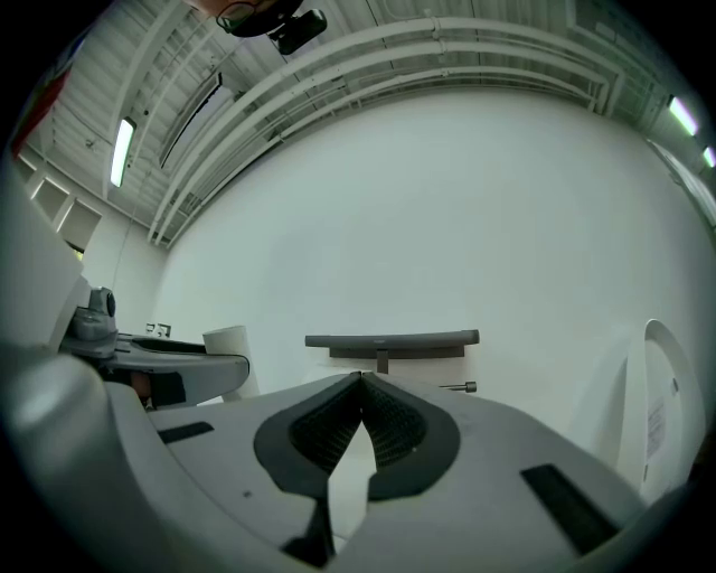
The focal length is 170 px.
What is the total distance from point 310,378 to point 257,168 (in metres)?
1.57

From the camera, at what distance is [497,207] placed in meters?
0.34

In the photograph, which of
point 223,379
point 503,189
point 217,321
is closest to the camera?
point 223,379

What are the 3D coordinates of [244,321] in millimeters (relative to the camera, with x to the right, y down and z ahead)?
(-408, 118, 515)

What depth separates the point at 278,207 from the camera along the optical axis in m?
0.67

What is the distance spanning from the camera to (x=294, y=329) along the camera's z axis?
0.43 meters

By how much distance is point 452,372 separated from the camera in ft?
0.91

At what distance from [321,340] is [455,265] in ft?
1.03

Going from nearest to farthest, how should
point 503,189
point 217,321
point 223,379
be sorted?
point 223,379
point 503,189
point 217,321

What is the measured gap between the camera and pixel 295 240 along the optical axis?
53.6cm

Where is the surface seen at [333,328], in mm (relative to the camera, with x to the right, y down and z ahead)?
(-64, 96, 388)

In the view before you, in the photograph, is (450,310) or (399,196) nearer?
(450,310)

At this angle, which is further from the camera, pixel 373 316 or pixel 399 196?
pixel 399 196

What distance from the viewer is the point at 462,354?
0.28 meters

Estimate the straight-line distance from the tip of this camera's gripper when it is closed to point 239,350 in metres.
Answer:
0.09

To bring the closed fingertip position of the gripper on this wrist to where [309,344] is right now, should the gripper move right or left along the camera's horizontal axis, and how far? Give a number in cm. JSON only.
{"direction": "left", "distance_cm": 8.7}

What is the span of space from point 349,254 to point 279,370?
370mm

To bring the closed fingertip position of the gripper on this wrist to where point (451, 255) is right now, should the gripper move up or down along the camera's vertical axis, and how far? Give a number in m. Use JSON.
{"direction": "up", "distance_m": 0.125}

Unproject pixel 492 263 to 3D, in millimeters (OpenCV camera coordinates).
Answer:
(286, -53, 310)

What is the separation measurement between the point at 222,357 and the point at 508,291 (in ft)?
1.47

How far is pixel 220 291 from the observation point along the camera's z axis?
64.0cm

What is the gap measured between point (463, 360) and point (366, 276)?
0.28m

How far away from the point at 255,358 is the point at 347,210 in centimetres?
54.1

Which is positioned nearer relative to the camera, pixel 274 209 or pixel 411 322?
pixel 411 322

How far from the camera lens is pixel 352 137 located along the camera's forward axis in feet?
2.28

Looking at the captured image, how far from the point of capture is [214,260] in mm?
775

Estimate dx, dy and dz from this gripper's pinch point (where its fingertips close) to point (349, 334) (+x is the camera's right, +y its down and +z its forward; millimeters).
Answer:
(-19, 51, 264)
